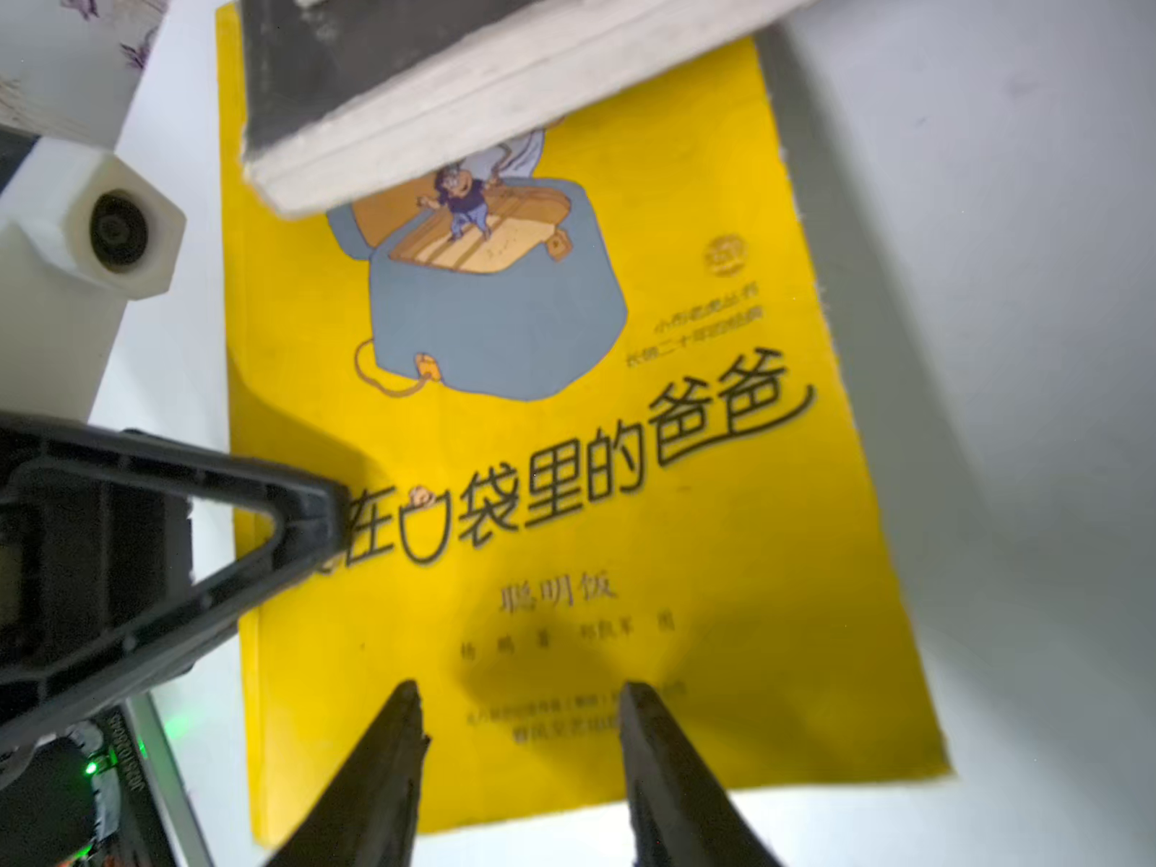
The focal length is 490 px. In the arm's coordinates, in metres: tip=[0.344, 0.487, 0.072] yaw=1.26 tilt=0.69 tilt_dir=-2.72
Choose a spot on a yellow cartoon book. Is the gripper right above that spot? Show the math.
Yellow cartoon book: at (532, 344)
Where the gripper would land: (525, 698)
Offset right in the picture ~ -0.003 m
Offset up in the picture ~ 0.069 m
Picture right, in the arm's axes = (cos(yaw), sin(yaw)) = (cos(1.26), sin(1.26)) = (0.306, 0.952)
Picture up, in the arm's axes = (-sin(yaw), cos(yaw)) = (-0.952, 0.306)
Move = offset right * picture right + offset up * picture up = -0.003 * (0.306, 0.952) + 0.069 * (-0.952, 0.306) = (-0.067, 0.018) m
New position = tip + move = (0.344, 0.487) + (-0.067, 0.018) = (0.277, 0.505) m
Length of the move = sqrt((-0.067)**2 + 0.018**2) = 0.069 m
Lined up (within 0.02 m)? 0.069 >= 0.02, so no
